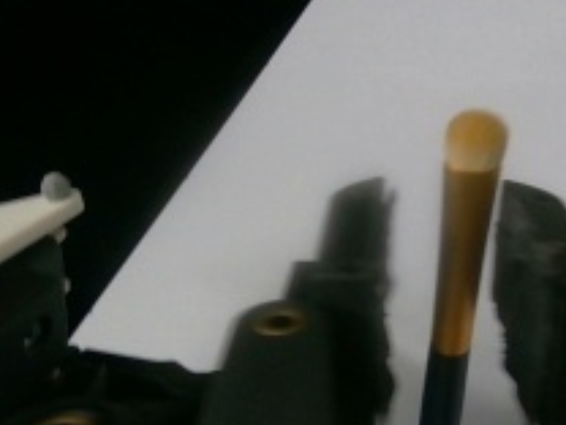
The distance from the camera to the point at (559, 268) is 7 cm.
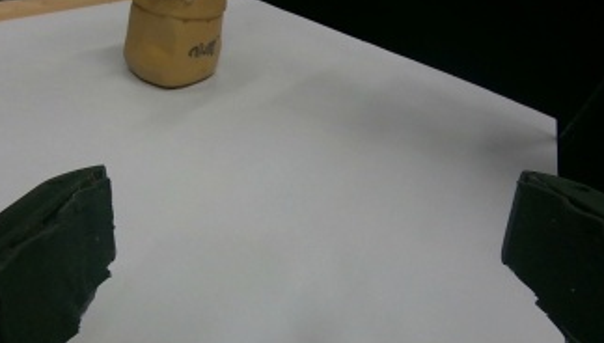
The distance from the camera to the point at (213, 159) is 28 cm.
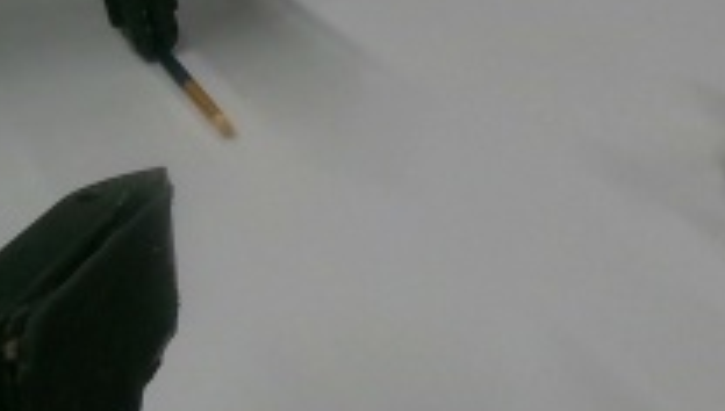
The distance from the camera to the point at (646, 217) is 29 cm.
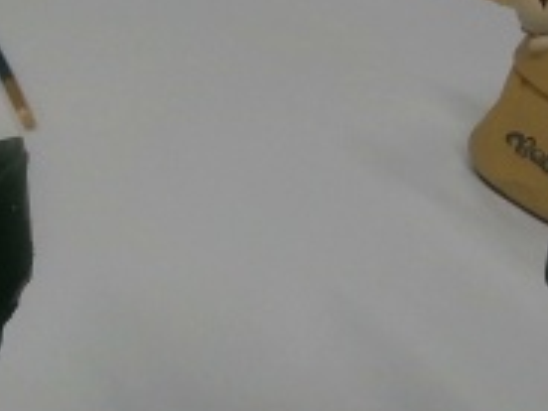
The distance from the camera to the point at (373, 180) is 32 cm.
